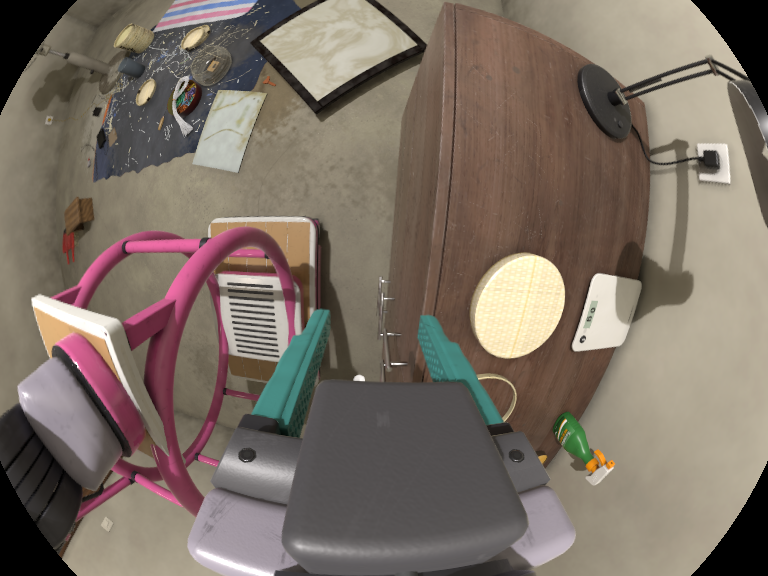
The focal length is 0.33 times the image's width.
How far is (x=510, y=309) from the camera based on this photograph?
1.203 feet

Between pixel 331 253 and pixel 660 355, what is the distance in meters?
1.227

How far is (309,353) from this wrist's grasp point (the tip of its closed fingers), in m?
0.063

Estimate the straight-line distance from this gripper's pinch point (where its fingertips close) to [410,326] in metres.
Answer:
0.331

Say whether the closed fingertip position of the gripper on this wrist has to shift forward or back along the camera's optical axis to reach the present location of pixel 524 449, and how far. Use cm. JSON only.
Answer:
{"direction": "back", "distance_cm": 11.6}

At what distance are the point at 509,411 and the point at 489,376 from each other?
0.140m

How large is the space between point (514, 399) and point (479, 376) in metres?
0.125

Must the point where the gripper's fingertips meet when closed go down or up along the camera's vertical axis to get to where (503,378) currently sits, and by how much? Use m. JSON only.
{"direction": "down", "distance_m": 0.150}

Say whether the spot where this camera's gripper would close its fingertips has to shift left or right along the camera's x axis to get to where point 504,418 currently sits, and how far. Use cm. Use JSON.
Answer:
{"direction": "right", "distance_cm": 27.5}

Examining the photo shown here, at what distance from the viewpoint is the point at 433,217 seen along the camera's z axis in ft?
1.154

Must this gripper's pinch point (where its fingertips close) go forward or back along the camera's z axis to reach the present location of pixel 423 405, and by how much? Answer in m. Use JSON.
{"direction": "back", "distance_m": 0.125}

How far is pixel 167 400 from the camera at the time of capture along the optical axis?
0.751ft

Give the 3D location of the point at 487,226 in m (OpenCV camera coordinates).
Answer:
(0.155, -0.092, 0.352)

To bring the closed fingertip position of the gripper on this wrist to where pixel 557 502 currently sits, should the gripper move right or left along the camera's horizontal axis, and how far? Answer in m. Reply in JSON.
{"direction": "right", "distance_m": 0.046}

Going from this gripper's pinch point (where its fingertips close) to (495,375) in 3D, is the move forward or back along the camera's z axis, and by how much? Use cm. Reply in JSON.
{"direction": "forward", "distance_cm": 26.3}

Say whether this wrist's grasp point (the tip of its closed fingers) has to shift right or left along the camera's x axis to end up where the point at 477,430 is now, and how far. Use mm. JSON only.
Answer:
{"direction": "right", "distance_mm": 22}

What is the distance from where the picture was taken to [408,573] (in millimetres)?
18

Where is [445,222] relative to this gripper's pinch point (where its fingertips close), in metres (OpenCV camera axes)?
(0.095, -0.118, 0.183)

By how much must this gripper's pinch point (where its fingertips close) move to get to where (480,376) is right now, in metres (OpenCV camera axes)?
(0.184, 0.139, 0.259)

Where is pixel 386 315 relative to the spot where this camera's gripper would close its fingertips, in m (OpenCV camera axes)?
(0.017, 0.093, 0.910)
